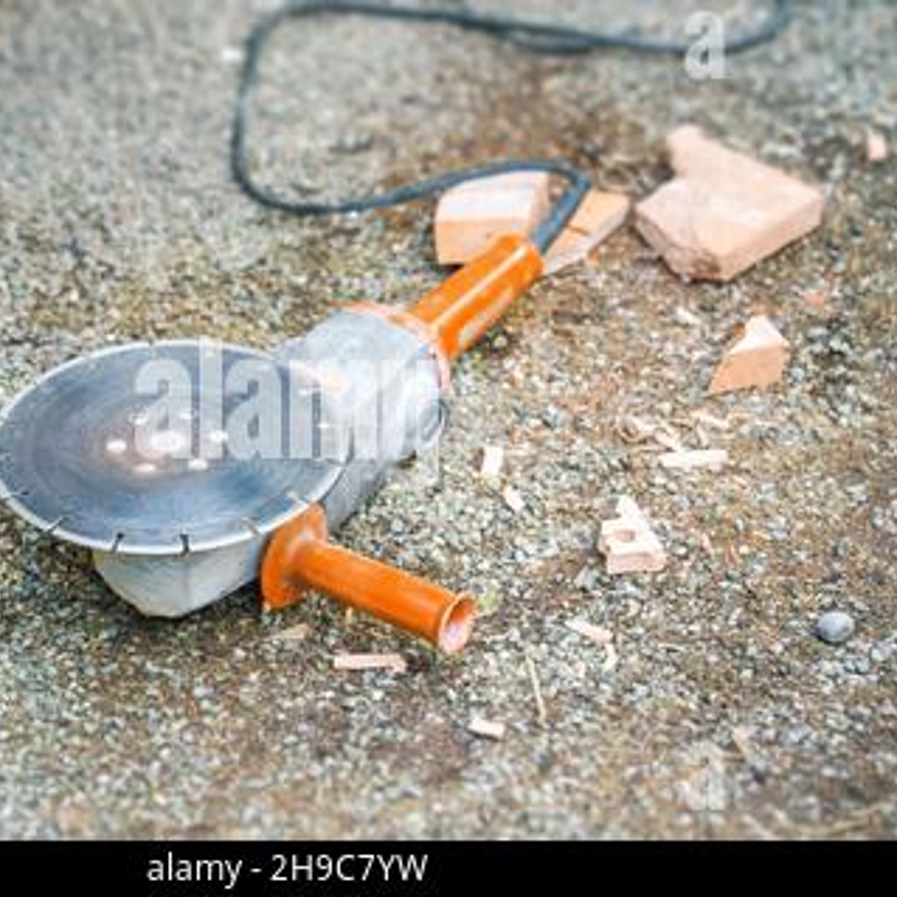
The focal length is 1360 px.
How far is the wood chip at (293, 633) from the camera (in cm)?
249.4
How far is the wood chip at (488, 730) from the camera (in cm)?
229.8
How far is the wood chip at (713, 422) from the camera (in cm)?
290.4
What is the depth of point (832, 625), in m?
2.432
